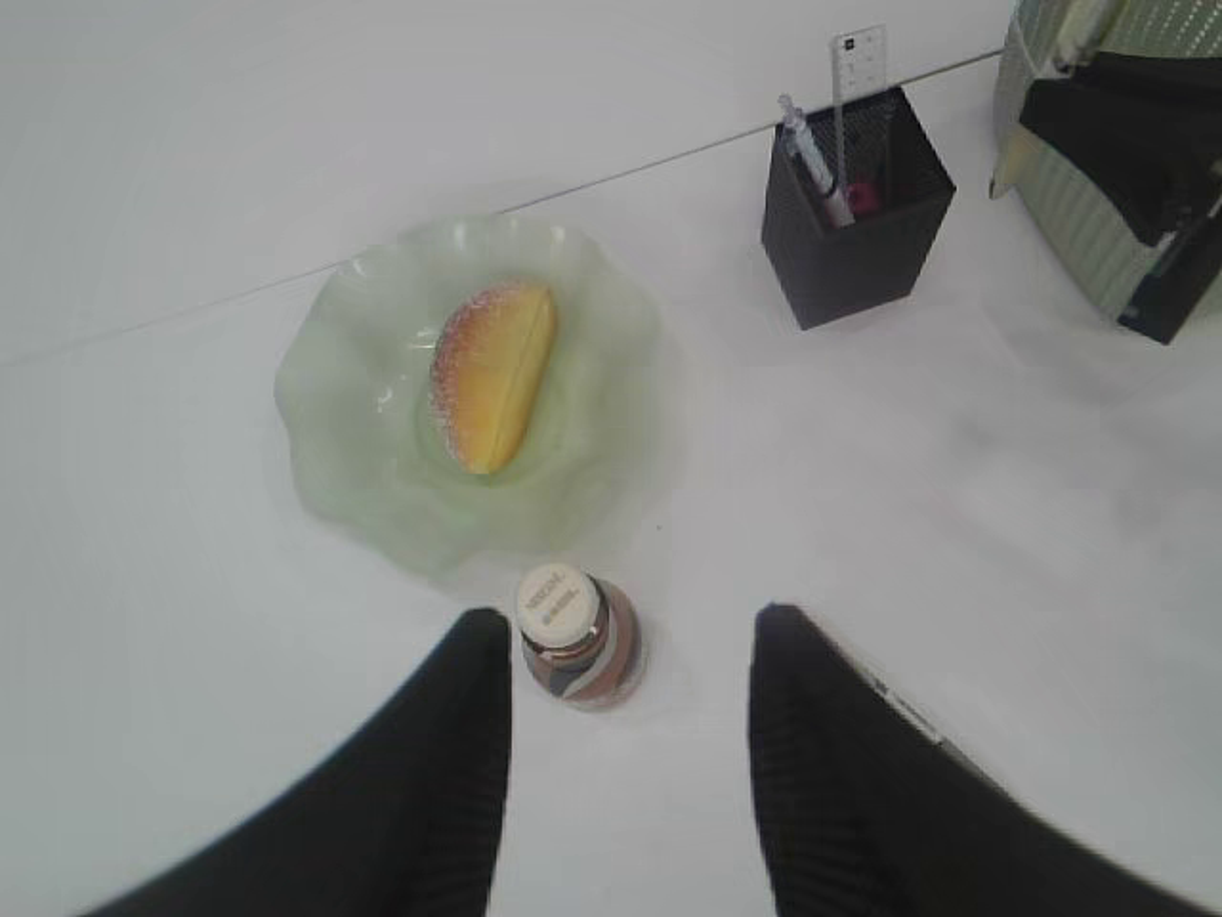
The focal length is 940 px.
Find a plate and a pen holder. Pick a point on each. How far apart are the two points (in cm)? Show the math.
Plate: pixel (375, 472), depth ≈ 54.2 cm
Pen holder: pixel (837, 272), depth ≈ 51.7 cm
Gap across the image ≈ 28.3 cm
Depth gap = 54.2 − 51.7 = 2.5 cm
Straight-line distance = √(gap across the image² + depth gap²) = √(28.3² + 2.5²) = 28.4 cm
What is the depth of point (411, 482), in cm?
55.2
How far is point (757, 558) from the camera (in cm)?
52.7
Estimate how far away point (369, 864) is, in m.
0.067
